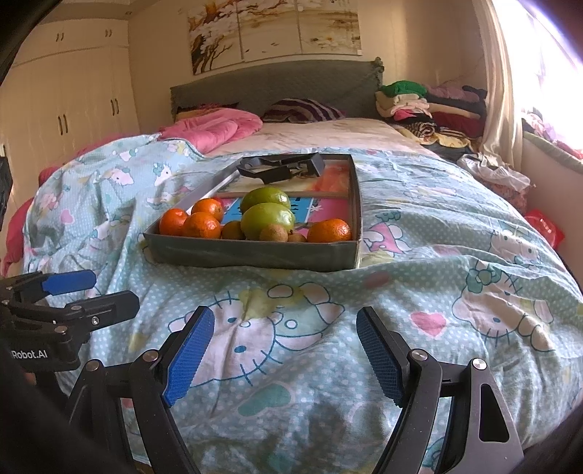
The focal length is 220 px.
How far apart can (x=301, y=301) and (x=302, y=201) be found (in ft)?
0.534

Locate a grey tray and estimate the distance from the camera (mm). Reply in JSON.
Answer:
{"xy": [254, 253], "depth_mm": 182}

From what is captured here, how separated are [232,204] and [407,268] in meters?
0.246

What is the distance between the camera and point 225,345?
0.461ft

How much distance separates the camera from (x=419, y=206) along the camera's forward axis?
0.829ft

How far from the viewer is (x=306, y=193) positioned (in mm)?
305

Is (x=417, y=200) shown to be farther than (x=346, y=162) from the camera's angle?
No

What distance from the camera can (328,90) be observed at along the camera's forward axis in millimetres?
1619

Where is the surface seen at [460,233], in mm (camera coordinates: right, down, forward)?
(201, -19, 205)

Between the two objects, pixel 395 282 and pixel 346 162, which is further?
pixel 346 162

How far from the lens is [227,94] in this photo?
1766 mm

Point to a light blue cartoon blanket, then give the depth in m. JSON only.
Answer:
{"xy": [455, 274], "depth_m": 0.146}

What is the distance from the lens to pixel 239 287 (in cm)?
18.7

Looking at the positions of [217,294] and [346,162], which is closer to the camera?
[217,294]

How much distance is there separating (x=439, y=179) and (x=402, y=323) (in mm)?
365

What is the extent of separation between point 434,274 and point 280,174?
0.845 ft

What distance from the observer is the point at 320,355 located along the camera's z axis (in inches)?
4.86

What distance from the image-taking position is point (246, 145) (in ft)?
2.503

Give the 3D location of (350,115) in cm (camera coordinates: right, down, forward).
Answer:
(56.0, -119.9, 169.0)
